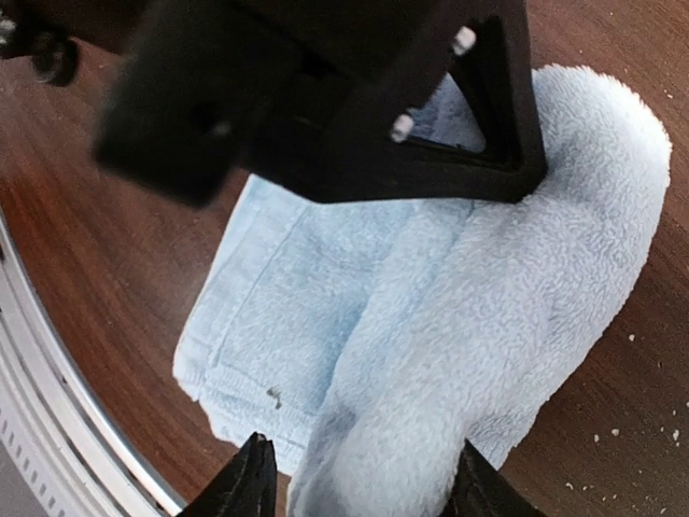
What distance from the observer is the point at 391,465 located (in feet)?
0.243

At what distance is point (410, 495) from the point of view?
2.80 inches

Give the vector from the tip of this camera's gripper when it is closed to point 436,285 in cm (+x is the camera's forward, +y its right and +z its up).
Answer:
(0.3, 2.1, 4.7)

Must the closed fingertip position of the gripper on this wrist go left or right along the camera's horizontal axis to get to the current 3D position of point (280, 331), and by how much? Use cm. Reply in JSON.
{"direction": "left", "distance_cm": 2.6}

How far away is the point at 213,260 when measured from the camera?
13.7cm

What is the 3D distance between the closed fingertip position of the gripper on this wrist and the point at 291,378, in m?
0.040

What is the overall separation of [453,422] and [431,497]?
0.019 metres

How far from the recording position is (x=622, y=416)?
11.5 centimetres

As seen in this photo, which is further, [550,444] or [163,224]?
[163,224]

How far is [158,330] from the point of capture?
15.0 centimetres

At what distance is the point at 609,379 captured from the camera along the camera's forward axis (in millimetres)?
118

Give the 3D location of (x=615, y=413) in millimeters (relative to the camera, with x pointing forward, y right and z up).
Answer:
(116, 112, -66)

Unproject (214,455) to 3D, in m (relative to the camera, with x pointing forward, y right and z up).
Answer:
(0.141, -0.061, -0.090)

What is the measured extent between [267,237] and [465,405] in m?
0.089

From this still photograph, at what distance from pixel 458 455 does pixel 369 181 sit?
66mm

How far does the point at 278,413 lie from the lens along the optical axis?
122 millimetres

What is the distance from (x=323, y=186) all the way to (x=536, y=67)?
139 mm

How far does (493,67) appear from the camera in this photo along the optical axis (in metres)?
0.070

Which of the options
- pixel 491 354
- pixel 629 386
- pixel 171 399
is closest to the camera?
pixel 491 354

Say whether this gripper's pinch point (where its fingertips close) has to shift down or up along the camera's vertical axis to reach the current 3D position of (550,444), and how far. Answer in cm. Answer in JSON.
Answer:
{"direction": "down", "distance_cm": 2.2}

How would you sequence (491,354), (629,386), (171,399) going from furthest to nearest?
(171,399), (629,386), (491,354)

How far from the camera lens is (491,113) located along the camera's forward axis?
0.087 meters

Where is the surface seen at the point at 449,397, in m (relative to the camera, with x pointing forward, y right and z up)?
(0.079, 0.023, -0.033)

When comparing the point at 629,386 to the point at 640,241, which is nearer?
the point at 640,241

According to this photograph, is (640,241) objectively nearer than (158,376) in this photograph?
Yes

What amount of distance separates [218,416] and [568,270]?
132mm

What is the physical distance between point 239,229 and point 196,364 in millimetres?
54
